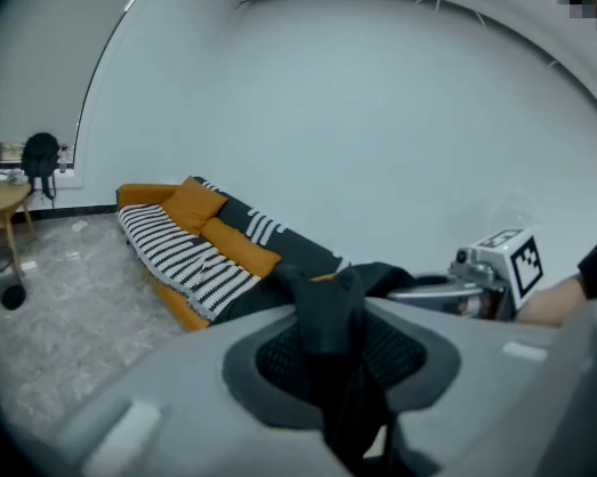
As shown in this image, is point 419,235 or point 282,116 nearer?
point 419,235

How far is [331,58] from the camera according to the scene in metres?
0.784

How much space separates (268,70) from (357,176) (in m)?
1.134

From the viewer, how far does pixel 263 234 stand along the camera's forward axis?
3.789 ft

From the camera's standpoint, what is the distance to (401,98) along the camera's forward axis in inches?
26.74

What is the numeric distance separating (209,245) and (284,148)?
82.0 centimetres

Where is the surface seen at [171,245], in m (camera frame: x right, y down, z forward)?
(-0.771, 0.060, 0.968)

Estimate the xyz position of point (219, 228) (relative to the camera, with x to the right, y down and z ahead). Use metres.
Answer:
(-0.555, -0.060, 1.193)

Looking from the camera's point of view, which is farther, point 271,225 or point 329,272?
point 271,225

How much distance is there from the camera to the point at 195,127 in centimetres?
142.4

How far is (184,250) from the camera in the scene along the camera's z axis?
0.986 m

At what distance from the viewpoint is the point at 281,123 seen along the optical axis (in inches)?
40.81

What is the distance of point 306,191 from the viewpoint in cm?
105.1

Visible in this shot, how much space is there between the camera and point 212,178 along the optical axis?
140.4cm

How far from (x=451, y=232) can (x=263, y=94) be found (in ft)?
5.232

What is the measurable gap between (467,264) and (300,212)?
97.6 centimetres

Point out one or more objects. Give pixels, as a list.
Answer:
- black strap (339, 326)
